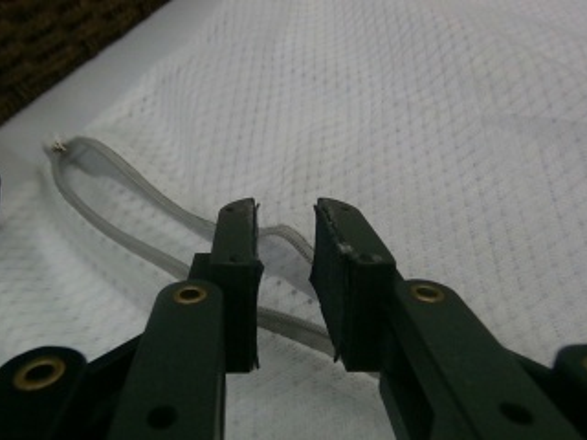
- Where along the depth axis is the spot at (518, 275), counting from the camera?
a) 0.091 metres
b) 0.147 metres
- b)
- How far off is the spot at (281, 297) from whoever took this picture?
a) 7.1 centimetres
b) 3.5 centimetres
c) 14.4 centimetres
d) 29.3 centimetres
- c)
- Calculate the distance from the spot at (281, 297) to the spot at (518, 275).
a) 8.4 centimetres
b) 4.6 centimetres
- a)
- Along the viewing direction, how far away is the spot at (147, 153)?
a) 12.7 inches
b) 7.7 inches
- b)
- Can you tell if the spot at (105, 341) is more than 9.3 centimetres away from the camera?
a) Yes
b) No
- a)
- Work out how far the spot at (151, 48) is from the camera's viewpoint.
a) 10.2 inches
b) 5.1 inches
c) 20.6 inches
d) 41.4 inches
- a)
